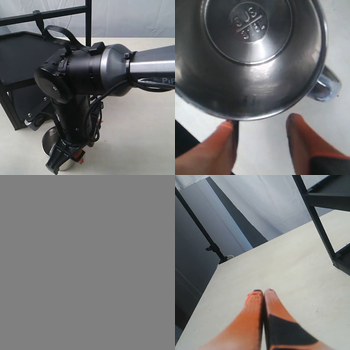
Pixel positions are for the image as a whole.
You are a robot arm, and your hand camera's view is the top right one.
Prompt: Measure how far the mug at (241, 54) is from the gripper's fingertips.
A: 74 mm B: 47 mm
Response: A

